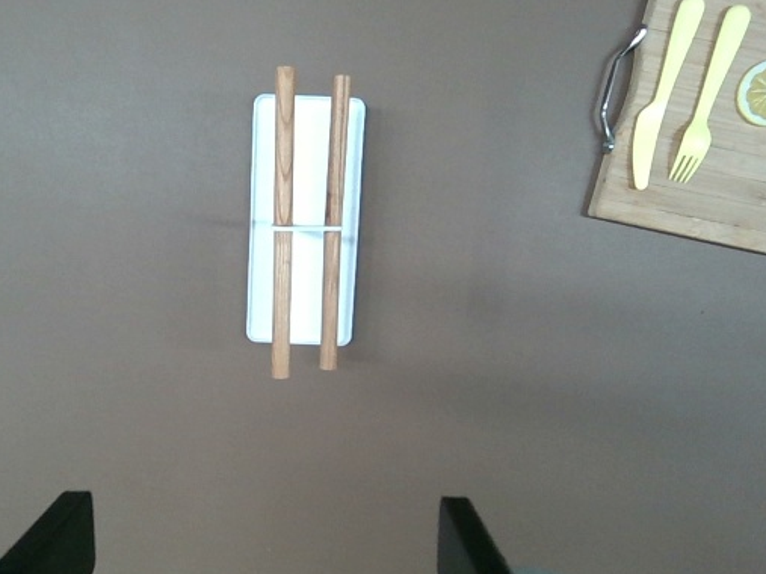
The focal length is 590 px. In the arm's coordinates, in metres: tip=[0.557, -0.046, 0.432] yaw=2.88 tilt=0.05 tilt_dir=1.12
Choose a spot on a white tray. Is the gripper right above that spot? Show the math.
White tray: at (305, 265)
Spot straight below the gripper: (297, 317)
Gap right in the image ≈ 0.008 m
Gap up in the image ≈ 0.051 m
Image right, in the arm's axes = (cos(yaw), sin(yaw)) = (cos(2.88), sin(2.88)) = (-0.966, 0.259)
Image up, in the arm's axes = (-sin(yaw), cos(yaw)) = (-0.259, -0.966)
Move = gap right × image right + gap up × image up = 0.008 × (-0.966, 0.259) + 0.051 × (-0.259, -0.966) = (-0.021, -0.047) m
Goal = tip + move = (0.557, -0.046) + (-0.021, -0.047) = (0.536, -0.093) m
Length of the move = √((-0.021)² + (-0.047)²) = 0.051 m
Lined up (within 0.02 m)? 0.051 ≥ 0.02, so no
